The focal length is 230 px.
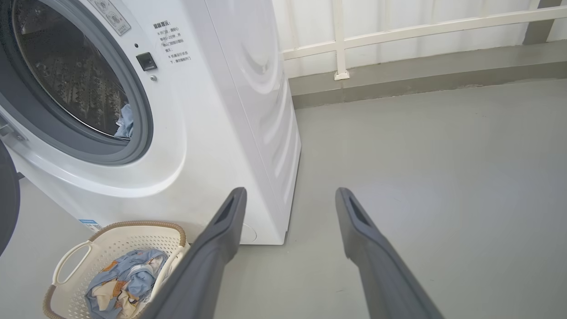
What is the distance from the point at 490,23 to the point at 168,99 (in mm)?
1160

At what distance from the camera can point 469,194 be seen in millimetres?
519

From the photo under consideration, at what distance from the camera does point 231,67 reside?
31.8cm

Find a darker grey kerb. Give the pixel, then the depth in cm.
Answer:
(425, 76), 87.9 cm

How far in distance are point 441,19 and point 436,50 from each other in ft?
0.534

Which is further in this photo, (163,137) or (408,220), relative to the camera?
(408,220)

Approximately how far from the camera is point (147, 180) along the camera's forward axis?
45.5 centimetres

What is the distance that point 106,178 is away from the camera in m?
0.478

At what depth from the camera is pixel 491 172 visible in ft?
1.801

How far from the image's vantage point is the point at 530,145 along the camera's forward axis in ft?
1.896

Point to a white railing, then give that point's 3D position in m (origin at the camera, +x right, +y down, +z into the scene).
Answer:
(339, 34), at (0.232, -0.516, 0.917)

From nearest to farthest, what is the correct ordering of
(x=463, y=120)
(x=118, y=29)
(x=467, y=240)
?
(x=118, y=29)
(x=467, y=240)
(x=463, y=120)

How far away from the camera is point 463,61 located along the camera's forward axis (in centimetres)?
90.6

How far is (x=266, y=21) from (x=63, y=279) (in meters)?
0.924

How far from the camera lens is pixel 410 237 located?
18.75 inches

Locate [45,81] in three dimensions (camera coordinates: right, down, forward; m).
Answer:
(-0.478, -0.157, 0.425)

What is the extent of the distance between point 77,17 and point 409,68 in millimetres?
1093

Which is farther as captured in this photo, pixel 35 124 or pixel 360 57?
pixel 360 57

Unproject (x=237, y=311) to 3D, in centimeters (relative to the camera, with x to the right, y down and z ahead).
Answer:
(-9.2, 30.5, 44.7)
